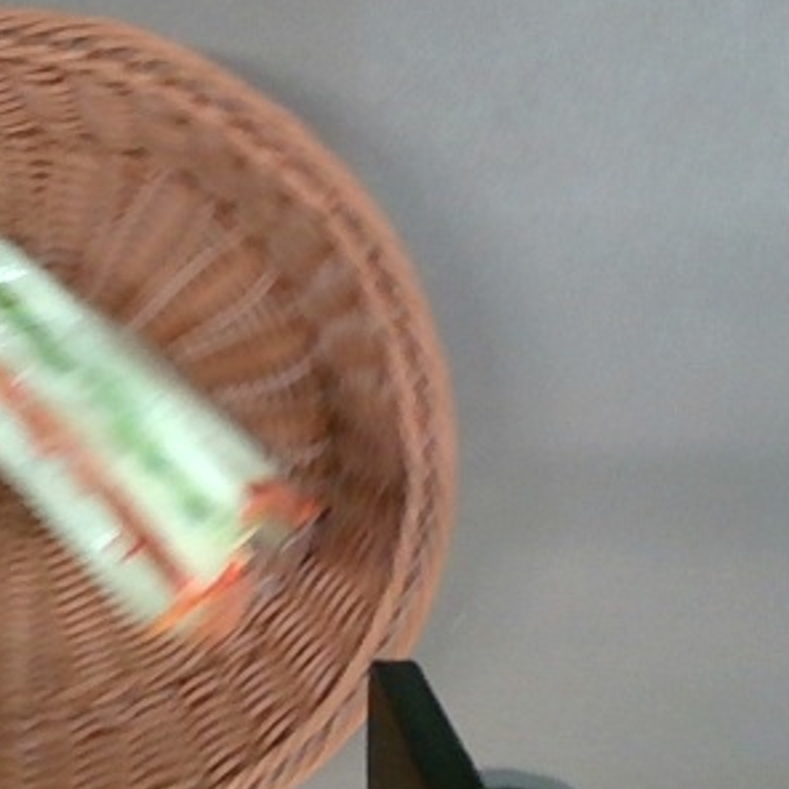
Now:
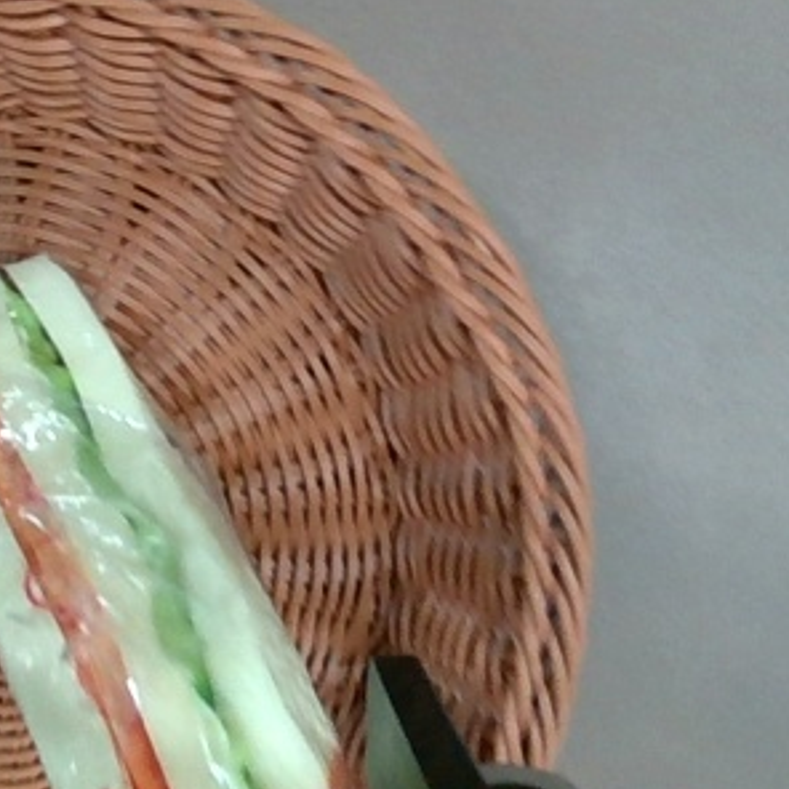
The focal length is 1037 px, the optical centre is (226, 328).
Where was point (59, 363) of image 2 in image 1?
[12, 302]
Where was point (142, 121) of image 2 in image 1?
[17, 115]
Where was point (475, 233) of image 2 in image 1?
[255, 107]
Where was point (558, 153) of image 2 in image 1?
[329, 16]
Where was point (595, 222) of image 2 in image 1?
[377, 56]
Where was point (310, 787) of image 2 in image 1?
[235, 497]
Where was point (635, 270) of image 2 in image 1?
[420, 79]
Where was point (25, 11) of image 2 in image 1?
out of view
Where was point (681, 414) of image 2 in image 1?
[497, 172]
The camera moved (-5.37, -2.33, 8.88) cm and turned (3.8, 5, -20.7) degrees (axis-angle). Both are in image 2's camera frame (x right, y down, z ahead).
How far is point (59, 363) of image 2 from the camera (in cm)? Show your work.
In image 1: (12, 302)
Lens distortion: small
Without the rotation = (12, 302) rotated by (-3.8, -5, 20.7) degrees = (-71, 278)
Shift in x = -71 - 59 = -130 px
Pixels from centre = -71 - 226 = -297 px
Depth = (focal length · move right - pixels from centre · move ahead) / shift = (1037 · (-5.37) - (-297) · 8.88) / (-130) = (-5568.69 - (-2637.36)) / (-130) = -2931.33 / (-130) = 22.5 cm
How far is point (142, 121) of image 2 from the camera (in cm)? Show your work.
In image 1: (17, 115)
Lens distortion: small
Without the rotation = (17, 115) rotated by (-3.8, -5, 20.7) degrees = (4, 105)
Shift in x = 4 - 142 = -138 px
Pixels from centre = 4 - 226 = -222 px
Depth = (focal length · move right - pixels from centre · move ahead) / shift = (1037 · (-5.37) - (-222) · 8.88) / (-138) = (-5568.69 - (-1971.36)) / (-138) = -3597.33 / (-138) = 26.1 cm
